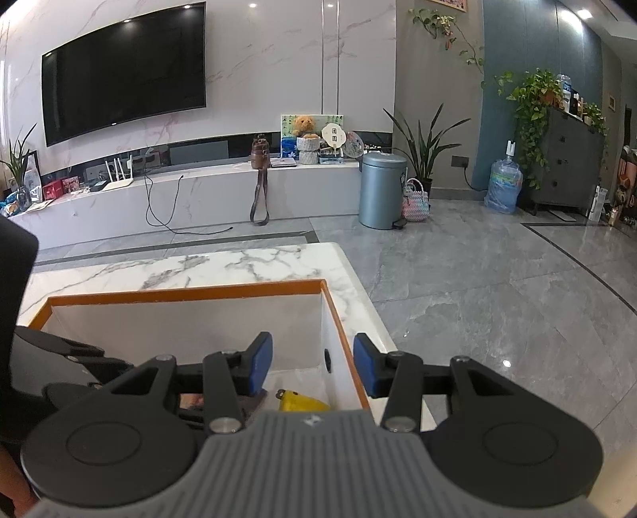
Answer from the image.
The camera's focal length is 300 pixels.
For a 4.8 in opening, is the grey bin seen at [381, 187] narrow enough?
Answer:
No.
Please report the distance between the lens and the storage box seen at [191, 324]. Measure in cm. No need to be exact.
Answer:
About 26 cm.
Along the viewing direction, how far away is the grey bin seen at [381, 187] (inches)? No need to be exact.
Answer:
About 60 in.
